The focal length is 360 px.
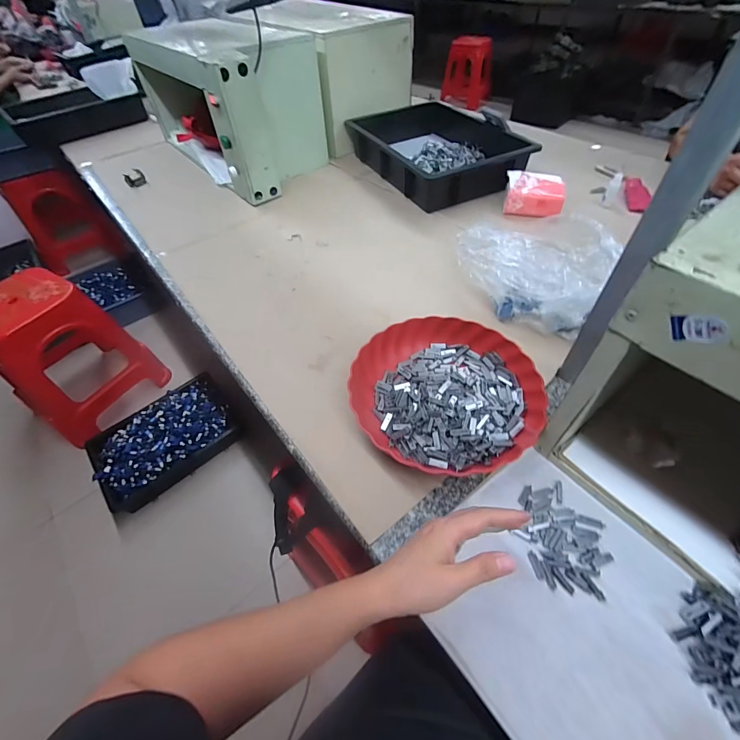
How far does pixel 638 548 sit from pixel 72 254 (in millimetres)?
2765

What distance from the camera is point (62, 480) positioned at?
1.484 meters

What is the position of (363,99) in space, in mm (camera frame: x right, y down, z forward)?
(-16, -767, 993)

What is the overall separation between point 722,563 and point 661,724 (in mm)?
160

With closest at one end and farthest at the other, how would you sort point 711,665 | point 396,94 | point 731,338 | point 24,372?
point 731,338 < point 711,665 < point 396,94 < point 24,372

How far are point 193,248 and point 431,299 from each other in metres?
0.555

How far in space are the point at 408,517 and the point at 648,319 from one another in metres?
0.298

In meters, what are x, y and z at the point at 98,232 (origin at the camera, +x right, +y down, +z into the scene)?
(-1.567, -0.797, 2.037)

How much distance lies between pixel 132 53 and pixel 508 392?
4.729 ft

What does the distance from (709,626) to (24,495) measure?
6.695ft

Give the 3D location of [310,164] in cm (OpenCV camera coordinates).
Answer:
(-17.0, -59.1, 101.1)

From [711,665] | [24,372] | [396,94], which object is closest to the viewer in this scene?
[711,665]

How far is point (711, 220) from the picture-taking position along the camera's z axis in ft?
0.876

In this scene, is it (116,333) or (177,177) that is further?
(116,333)

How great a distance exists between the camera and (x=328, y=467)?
470mm

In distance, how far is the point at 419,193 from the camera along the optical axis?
0.821 m

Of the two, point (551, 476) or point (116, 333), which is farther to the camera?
point (116, 333)

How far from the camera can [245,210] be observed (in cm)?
89.4

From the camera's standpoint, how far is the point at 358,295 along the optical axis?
0.666 metres

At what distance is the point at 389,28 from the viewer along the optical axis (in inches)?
35.90

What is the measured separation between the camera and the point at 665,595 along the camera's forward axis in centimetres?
36.5

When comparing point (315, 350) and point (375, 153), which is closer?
point (315, 350)

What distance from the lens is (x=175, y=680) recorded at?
0.257m
